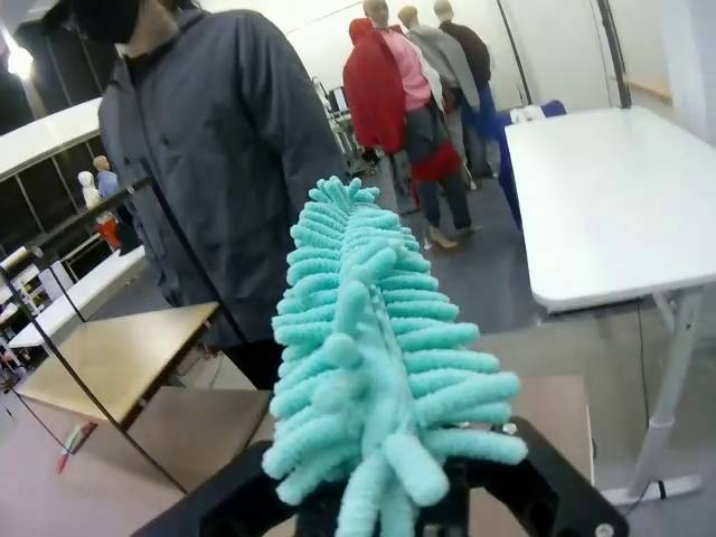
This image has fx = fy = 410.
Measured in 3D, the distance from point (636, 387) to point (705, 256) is 92.6 centimetres.
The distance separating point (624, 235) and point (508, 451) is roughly 63.8 centimetres.
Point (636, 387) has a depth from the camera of 113.7 centimetres.
